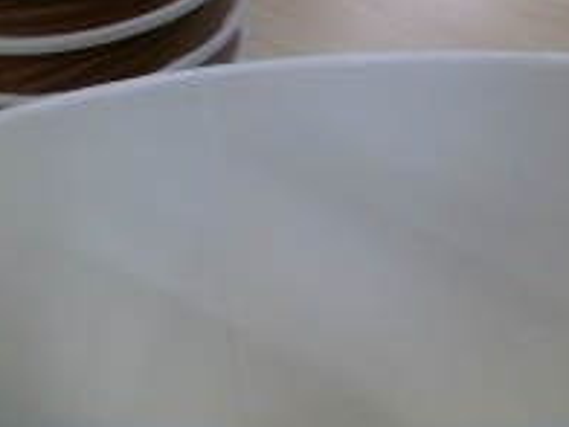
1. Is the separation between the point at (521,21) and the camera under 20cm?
no
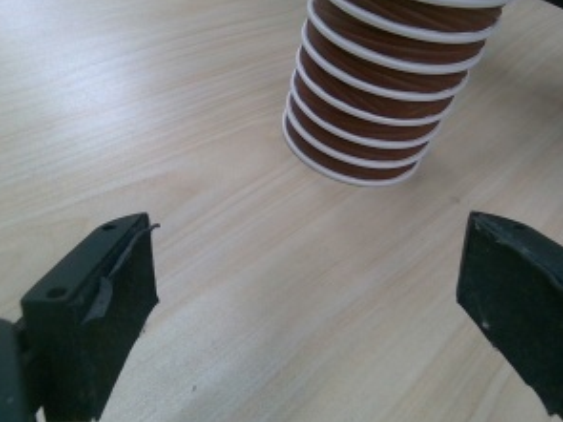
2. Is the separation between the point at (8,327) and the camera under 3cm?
no
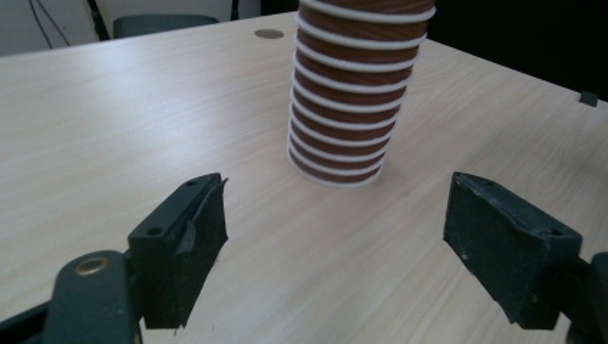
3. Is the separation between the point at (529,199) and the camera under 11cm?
no
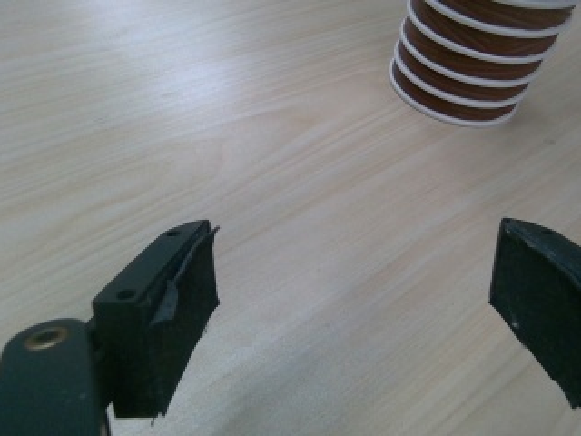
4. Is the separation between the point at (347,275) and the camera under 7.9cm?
no
